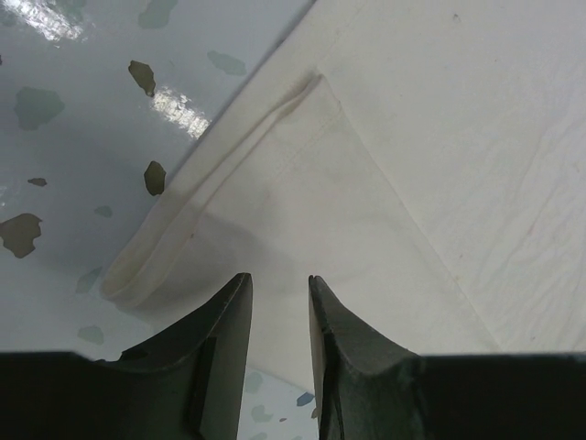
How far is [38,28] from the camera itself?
0.367ft

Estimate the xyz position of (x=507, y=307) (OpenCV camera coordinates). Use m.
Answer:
(0.198, 0.080, 0.335)

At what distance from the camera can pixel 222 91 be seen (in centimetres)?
14.6

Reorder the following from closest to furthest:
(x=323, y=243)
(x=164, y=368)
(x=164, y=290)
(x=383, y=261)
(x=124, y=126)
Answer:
(x=164, y=368) < (x=124, y=126) < (x=164, y=290) < (x=323, y=243) < (x=383, y=261)

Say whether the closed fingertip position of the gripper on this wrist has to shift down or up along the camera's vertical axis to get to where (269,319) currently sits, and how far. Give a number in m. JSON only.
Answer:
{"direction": "down", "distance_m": 0.028}

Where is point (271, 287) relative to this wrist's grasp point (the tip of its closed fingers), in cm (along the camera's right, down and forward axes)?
(-0.6, 1.0, 4.1)

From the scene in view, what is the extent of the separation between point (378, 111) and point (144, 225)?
0.127 m

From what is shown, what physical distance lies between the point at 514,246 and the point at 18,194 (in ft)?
1.104

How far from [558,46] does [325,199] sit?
0.206 metres

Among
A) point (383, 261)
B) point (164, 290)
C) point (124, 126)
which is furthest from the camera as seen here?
point (383, 261)

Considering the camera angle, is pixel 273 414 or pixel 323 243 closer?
pixel 323 243

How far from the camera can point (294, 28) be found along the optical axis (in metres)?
0.150

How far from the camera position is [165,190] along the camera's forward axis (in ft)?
0.483

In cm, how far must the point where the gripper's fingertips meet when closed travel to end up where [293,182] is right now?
5.1

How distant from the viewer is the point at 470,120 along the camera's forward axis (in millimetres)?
223

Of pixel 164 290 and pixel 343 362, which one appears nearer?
pixel 343 362

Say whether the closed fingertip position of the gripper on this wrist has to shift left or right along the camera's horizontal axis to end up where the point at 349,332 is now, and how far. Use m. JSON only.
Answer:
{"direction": "right", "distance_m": 0.020}

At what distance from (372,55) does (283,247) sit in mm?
104

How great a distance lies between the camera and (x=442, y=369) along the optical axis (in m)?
0.033

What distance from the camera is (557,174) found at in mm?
300

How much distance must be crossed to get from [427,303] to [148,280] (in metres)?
0.199

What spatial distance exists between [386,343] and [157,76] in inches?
4.77

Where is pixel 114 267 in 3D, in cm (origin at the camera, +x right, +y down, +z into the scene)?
(-7.6, 1.8, 14.7)

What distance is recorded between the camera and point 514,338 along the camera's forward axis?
1.203 ft

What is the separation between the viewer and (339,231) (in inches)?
7.82

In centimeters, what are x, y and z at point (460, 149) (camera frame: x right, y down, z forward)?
(10.3, -4.7, 22.8)

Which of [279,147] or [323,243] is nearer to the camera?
[279,147]
